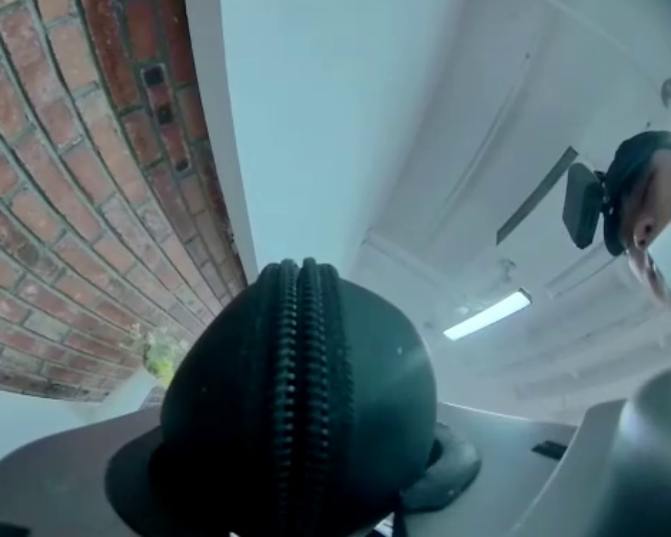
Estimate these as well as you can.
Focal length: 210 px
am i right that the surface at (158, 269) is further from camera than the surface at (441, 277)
No.
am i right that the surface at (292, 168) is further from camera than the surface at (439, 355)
No.
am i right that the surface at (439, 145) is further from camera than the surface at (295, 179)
Yes.
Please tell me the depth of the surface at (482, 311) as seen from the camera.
1.97 meters.
